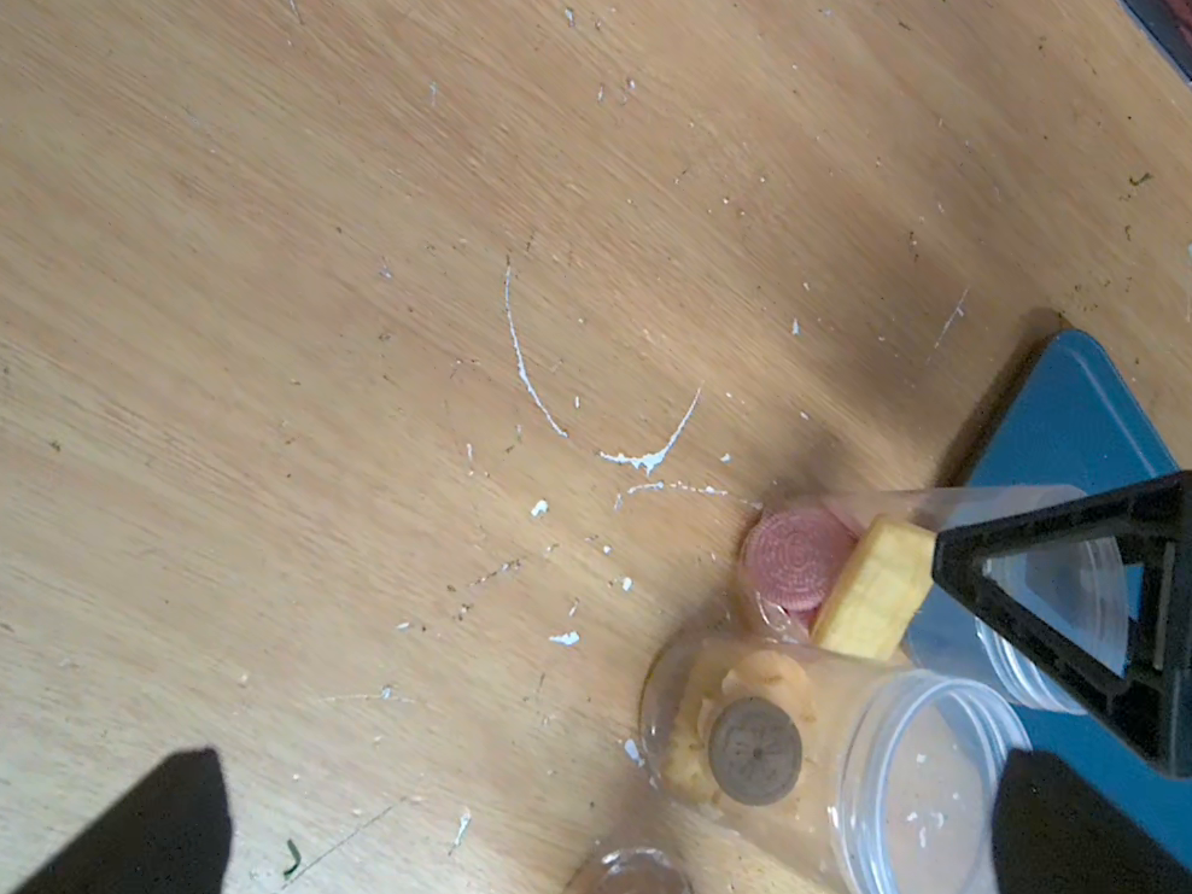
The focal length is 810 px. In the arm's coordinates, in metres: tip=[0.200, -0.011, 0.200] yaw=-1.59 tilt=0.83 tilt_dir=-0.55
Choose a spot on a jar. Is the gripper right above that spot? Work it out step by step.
Jar: at (836, 755)
Going straight down, the gripper lands at: (304, 627)
Error right in the image ≈ 0.132 m
Error up in the image ≈ -0.031 m
Image right, in the arm's axes = (cos(yaw), sin(yaw)) = (cos(-1.59), sin(-1.59)) = (-0.019, -1.000)
Image up, in the arm's axes = (-sin(yaw), cos(yaw)) = (1.000, -0.019)
Move = error right × image right + error up × image up = 0.132 × (-0.019, -1.000) + (-0.031) × (1.000, -0.019) = (-0.034, -0.131) m
Target = tip + move = (0.200, -0.011) + (-0.034, -0.131) = (0.166, -0.142) m
Length of the move = √((-0.034)² + (-0.131)²) = 0.135 m
Lined up (within 0.02 m)? 0.135 ≥ 0.02, so no
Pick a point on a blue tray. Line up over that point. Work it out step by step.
Blue tray: at (1077, 433)
Going straight down, the gripper lands at: (304, 627)
Error right in the image ≈ 0.406 m
Error up in the image ≈ 0.076 m
Image right, in the arm's axes = (cos(yaw), sin(yaw)) = (cos(-1.59), sin(-1.59)) = (-0.019, -1.000)
Image up, in the arm's axes = (-sin(yaw), cos(yaw)) = (1.000, -0.019)
Move = error right × image right + error up × image up = 0.406 × (-0.019, -1.000) + 0.076 × (1.000, -0.019) = (0.068, -0.407) m
Target = tip + move = (0.200, -0.011) + (0.068, -0.407) = (0.268, -0.418) m
Length of the move = √(0.068² + (-0.407)²) = 0.413 m
Lined up already (within 0.02 m)? 0.413 ≥ 0.02, so no
